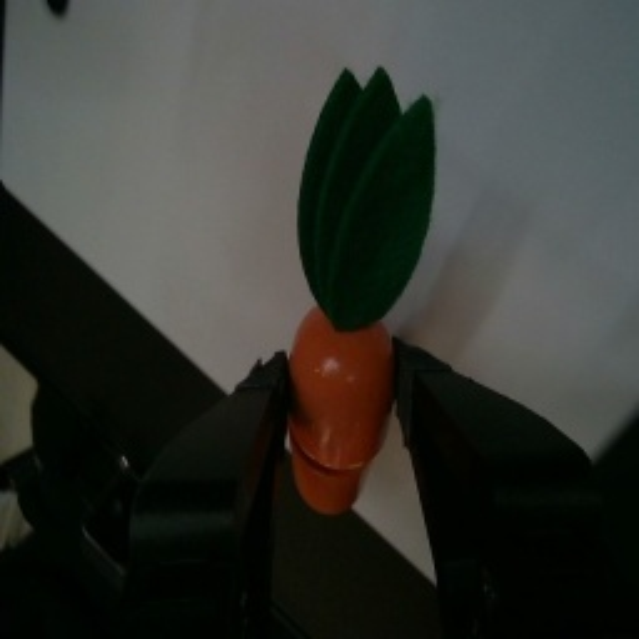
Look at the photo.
Q: Give a pixel on a carrot, and its distance along the optical axis in inches.
A: column 350, row 375, 5 in
